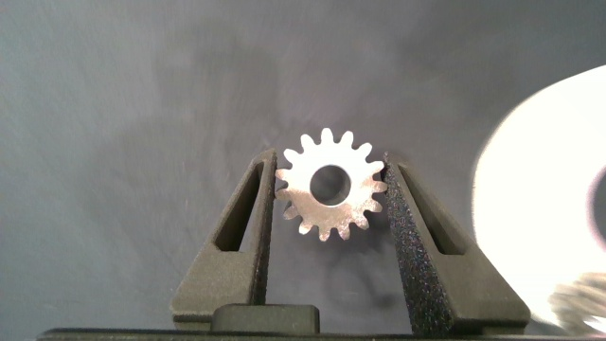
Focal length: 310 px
**Question:** how far the surface at 360,272 from the surface at 242,260
(in cm) No need to be exact. Number only.
**Answer:** 11

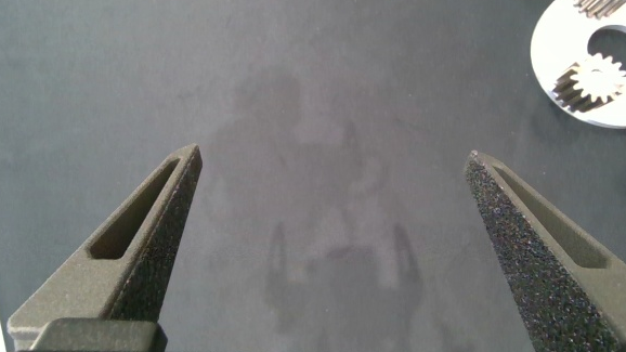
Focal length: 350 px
**Question:** how far the disc @ 548,46 from the surface at 432,256
(in cm) No need to be exact. Number only.
**Answer:** 22

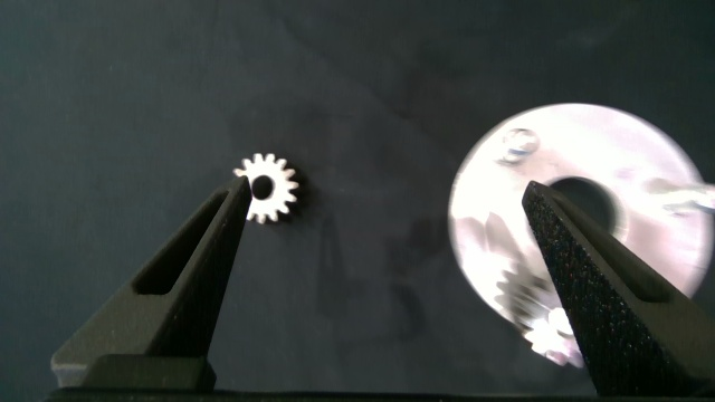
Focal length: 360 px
**Question:** how far the loose planetary gear @ 266,187 from the surface at 444,356
(in cm) No need to be exact. Number only.
**Answer:** 15

